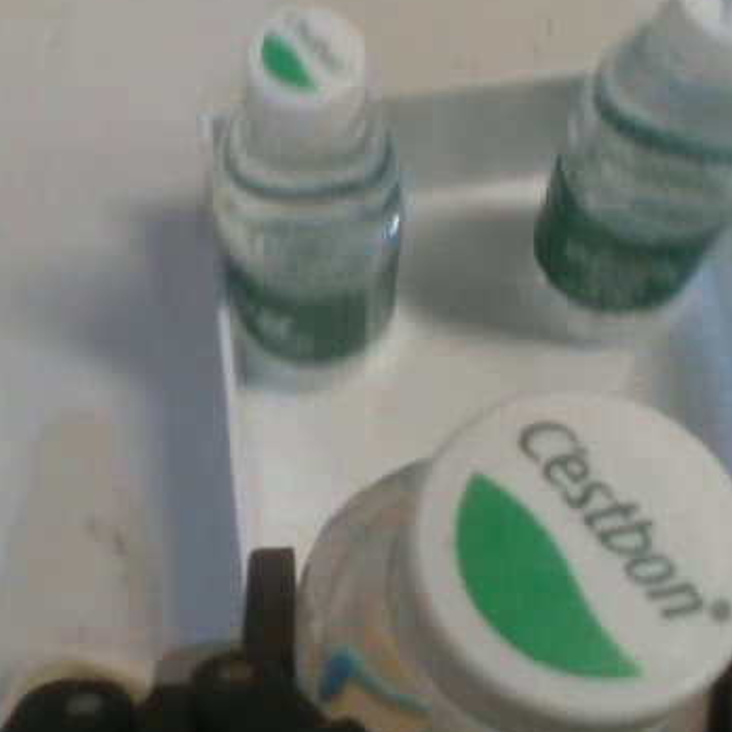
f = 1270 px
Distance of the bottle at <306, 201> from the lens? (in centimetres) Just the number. 37.1
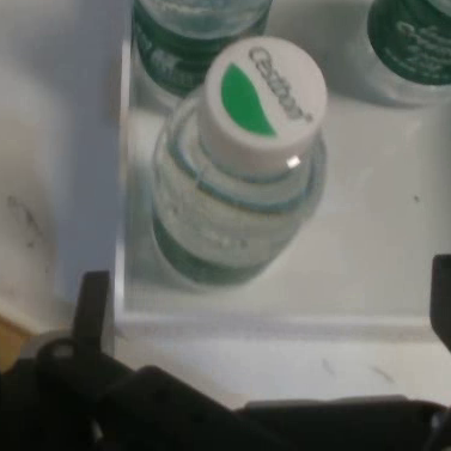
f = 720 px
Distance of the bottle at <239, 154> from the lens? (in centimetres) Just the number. 19.3
